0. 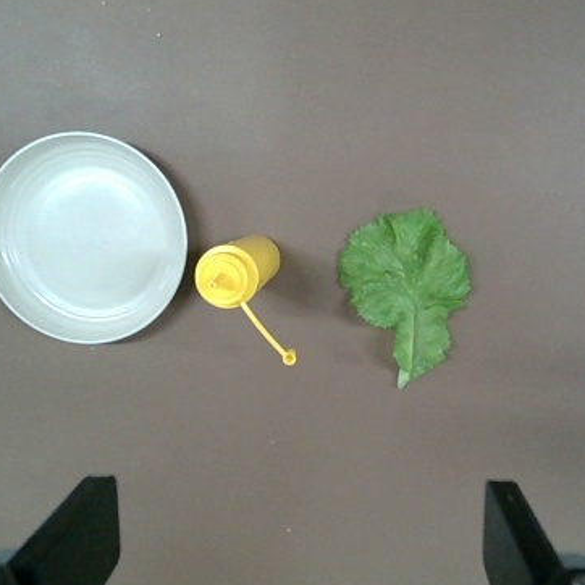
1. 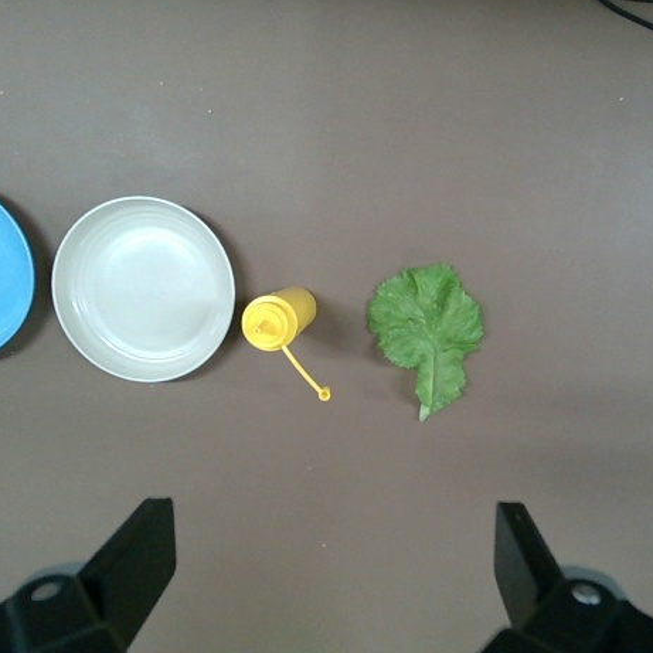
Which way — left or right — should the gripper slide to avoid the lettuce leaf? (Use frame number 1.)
Left.
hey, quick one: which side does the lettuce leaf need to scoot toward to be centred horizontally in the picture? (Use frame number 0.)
Left.
